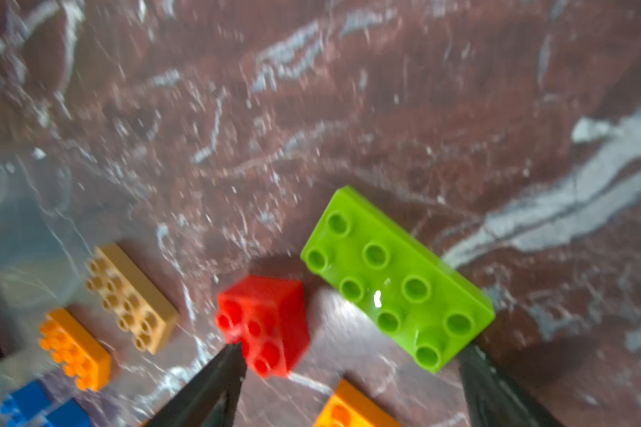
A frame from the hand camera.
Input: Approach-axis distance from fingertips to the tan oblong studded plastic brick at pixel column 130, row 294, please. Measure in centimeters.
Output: 5.5 centimeters more.
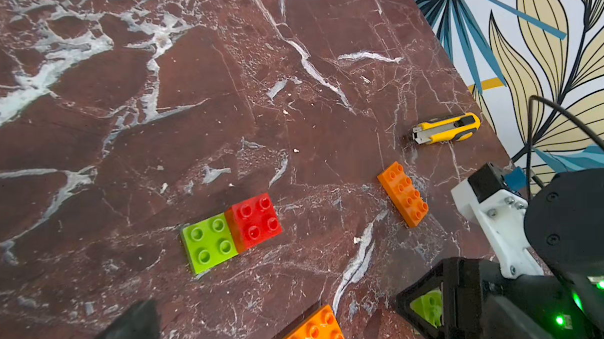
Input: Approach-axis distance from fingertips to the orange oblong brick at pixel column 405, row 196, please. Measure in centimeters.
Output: 23.9 centimeters more.
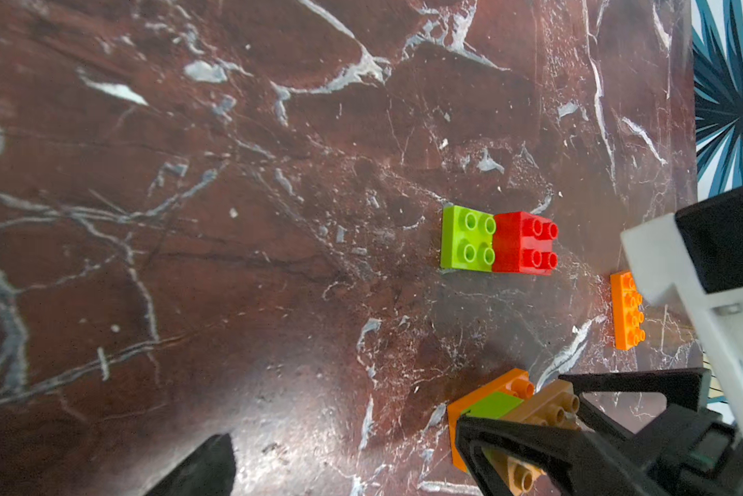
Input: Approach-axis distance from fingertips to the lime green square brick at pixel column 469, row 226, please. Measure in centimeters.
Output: 11.3 centimeters more.
